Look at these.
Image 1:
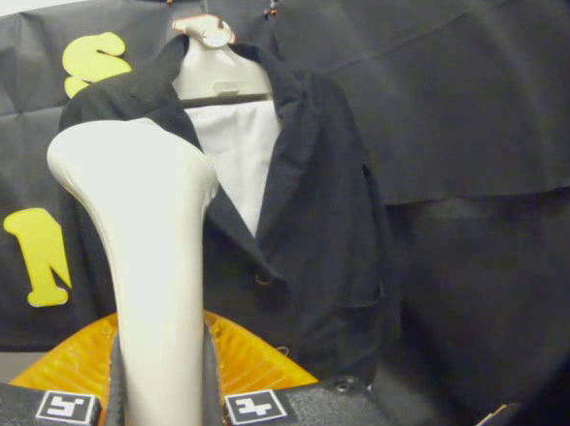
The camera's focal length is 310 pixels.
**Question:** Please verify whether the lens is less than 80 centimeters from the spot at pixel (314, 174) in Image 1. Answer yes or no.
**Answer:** yes

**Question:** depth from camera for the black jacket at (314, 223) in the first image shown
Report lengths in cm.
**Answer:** Approximately 39.1 centimeters.

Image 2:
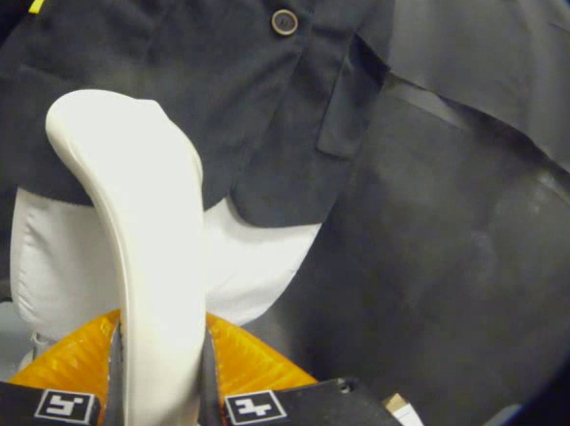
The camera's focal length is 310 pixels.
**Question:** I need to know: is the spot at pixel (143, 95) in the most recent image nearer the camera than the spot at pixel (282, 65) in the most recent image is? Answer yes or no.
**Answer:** yes

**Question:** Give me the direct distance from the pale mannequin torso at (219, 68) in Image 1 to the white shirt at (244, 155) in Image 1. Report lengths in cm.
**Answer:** Straight line: 14.8 centimeters.

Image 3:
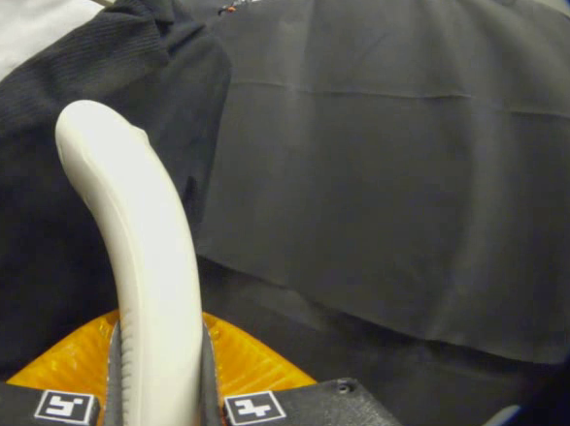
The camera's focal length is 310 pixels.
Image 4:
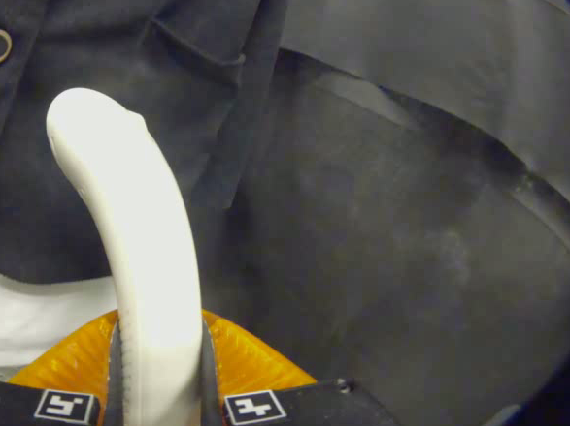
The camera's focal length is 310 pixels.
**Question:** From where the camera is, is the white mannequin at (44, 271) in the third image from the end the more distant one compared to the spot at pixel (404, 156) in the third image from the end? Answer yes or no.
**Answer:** no

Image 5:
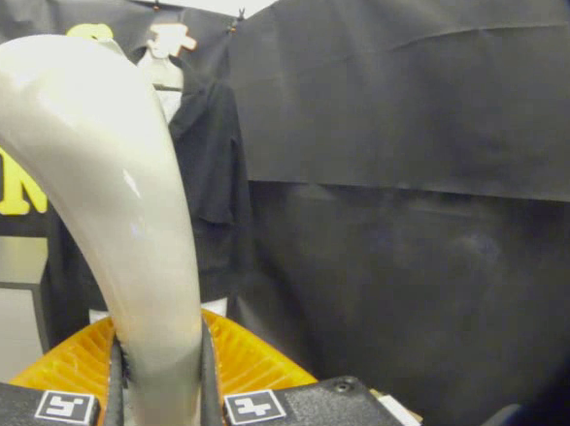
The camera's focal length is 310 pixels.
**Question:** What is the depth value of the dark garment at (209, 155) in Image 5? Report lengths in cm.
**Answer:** Maybe 58.6 centimeters.

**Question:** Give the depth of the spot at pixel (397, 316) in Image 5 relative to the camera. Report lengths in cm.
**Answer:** Looks like 66.8 centimeters.

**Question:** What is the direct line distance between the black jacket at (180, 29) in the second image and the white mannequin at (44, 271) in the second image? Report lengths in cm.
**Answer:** Approximately 20.4 centimeters.

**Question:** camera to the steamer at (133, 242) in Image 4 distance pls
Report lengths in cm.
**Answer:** Depth: 10.2 centimeters.

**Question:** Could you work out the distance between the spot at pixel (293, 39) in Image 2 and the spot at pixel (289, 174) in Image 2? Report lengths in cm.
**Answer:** Estimated: 13.6 centimeters.

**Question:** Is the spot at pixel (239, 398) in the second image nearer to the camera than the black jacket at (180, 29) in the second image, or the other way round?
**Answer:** The spot at pixel (239, 398) in the second image, it seems.

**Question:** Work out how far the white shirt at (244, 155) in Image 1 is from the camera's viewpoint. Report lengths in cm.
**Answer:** Approximately 35.5 centimeters.

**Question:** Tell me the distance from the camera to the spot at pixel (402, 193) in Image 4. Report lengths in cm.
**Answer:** The depth is 41.3 centimeters.

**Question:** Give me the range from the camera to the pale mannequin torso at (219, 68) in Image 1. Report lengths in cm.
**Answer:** Roughly 36.9 centimeters.

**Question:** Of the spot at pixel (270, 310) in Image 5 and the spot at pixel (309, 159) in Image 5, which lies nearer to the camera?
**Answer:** The spot at pixel (309, 159) in Image 5, by the look of it.

